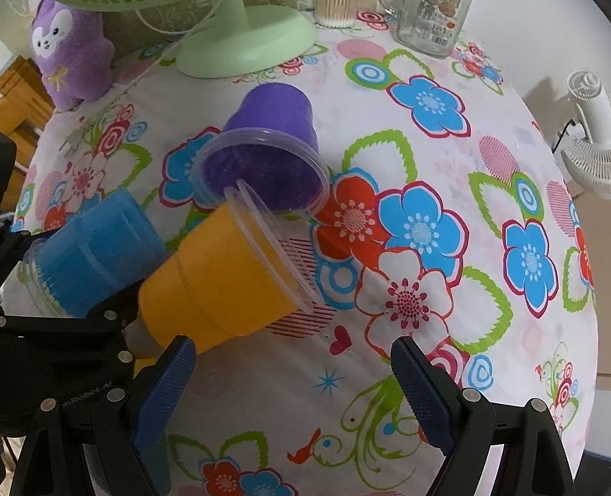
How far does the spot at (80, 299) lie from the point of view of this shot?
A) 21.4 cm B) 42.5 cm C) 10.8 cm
C) 10.8 cm
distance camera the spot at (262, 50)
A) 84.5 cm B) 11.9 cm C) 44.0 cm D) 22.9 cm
D) 22.9 cm
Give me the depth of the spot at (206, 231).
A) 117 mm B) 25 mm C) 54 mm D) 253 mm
A) 117 mm
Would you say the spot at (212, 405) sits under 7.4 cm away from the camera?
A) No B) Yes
A) No
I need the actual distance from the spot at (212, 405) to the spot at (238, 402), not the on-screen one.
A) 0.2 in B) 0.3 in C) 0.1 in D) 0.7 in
D) 0.7 in
